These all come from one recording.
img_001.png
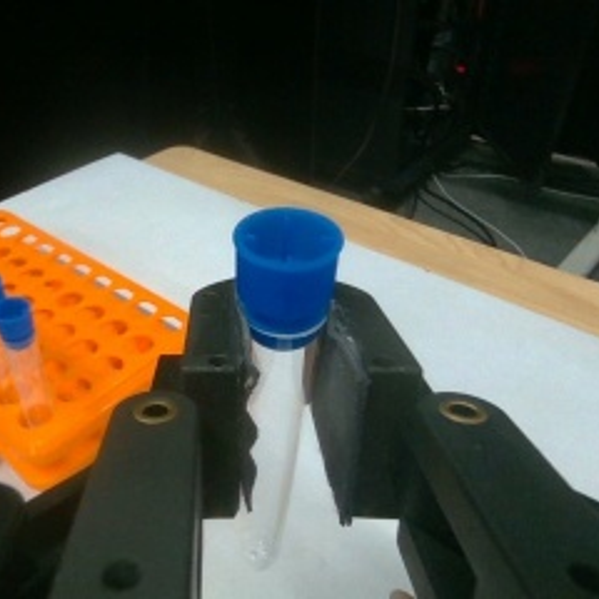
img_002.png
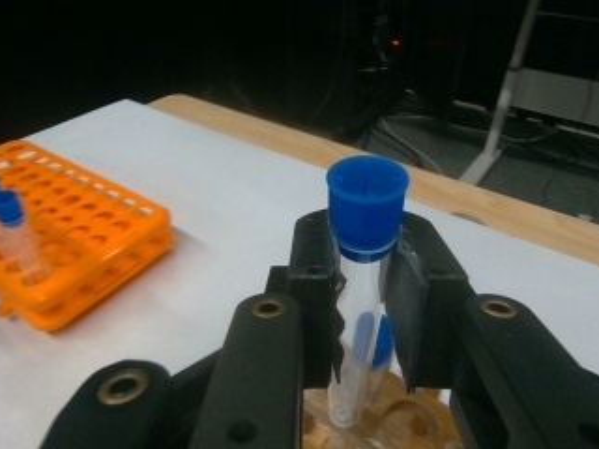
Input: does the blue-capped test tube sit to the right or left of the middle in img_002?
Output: left
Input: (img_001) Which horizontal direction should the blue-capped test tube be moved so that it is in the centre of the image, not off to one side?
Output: right
